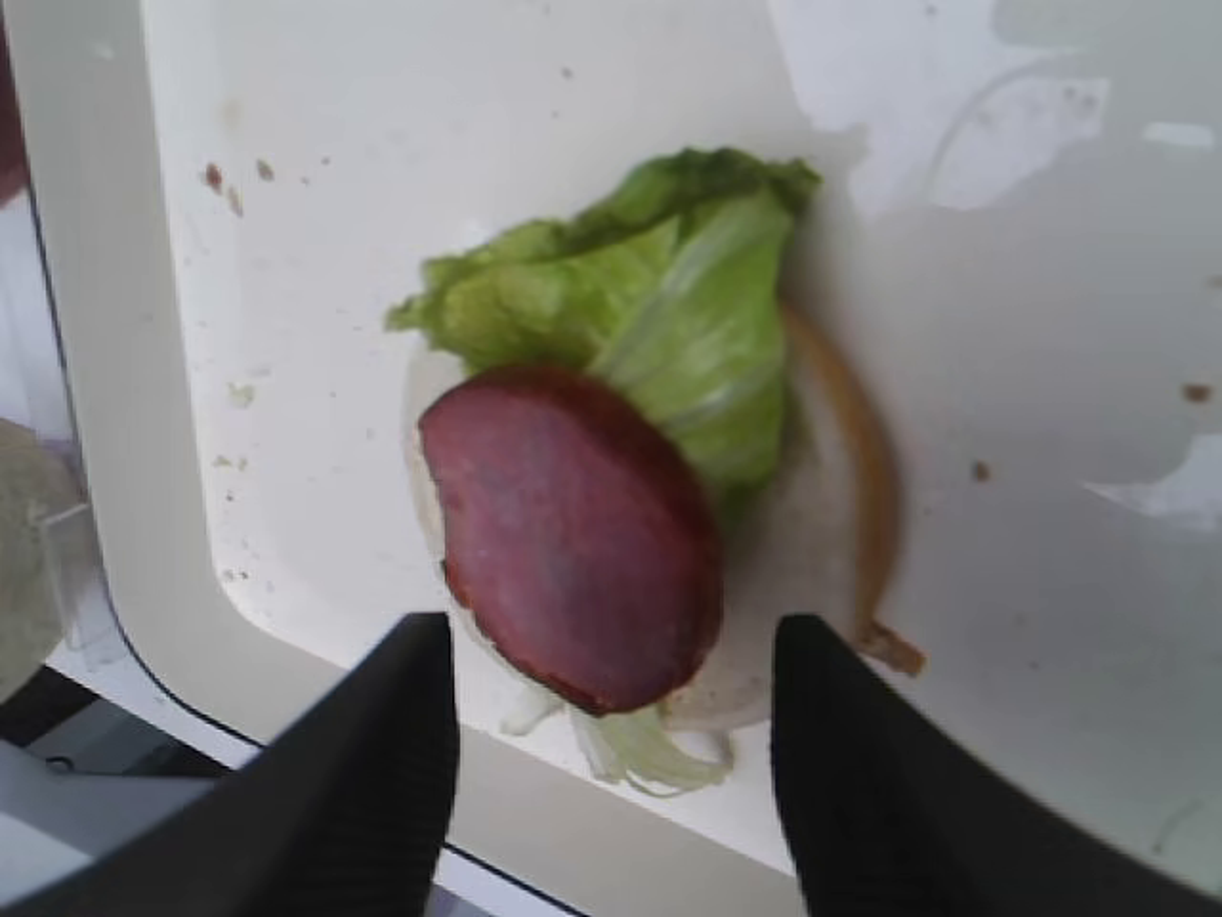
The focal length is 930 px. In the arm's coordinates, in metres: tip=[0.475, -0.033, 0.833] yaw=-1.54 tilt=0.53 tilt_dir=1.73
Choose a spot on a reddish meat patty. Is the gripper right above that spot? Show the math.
Reddish meat patty: at (583, 545)
Spot straight below the gripper: (670, 621)
Offset right in the image ≈ -0.014 m
Offset up in the image ≈ 0.008 m
Image right, in the arm's axes = (cos(yaw), sin(yaw)) = (cos(-1.54), sin(-1.54)) = (0.031, -1.000)
Image up, in the arm's axes = (-sin(yaw), cos(yaw)) = (1.000, 0.031)
Move = offset right × image right + offset up × image up = -0.014 × (0.031, -1.000) + 0.008 × (1.000, 0.031) = (0.008, 0.014) m
Goal = tip + move = (0.475, -0.033) + (0.008, 0.014) = (0.483, -0.019) m
Length of the move = √(0.008² + 0.014²) = 0.016 m
Lined up (within 0.02 m)? 0.016 < 0.02, so yes
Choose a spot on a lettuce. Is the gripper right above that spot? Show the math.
Lettuce: at (646, 291)
Spot straight below the gripper: (670, 621)
Offset right in the image ≈ -0.010 m
Offset up in the image ≈ 0.044 m
Image right, in the arm's axes = (cos(yaw), sin(yaw)) = (cos(-1.54), sin(-1.54)) = (0.031, -1.000)
Image up, in the arm's axes = (-sin(yaw), cos(yaw)) = (1.000, 0.031)
Move = offset right × image right + offset up × image up = -0.010 × (0.031, -1.000) + 0.044 × (1.000, 0.031) = (0.044, 0.011) m
Goal = tip + move = (0.475, -0.033) + (0.044, 0.011) = (0.519, -0.022) m
Length of the move = √(0.044² + 0.011²) = 0.045 m
Lined up (within 0.02 m)? 0.045 ≥ 0.02, so no
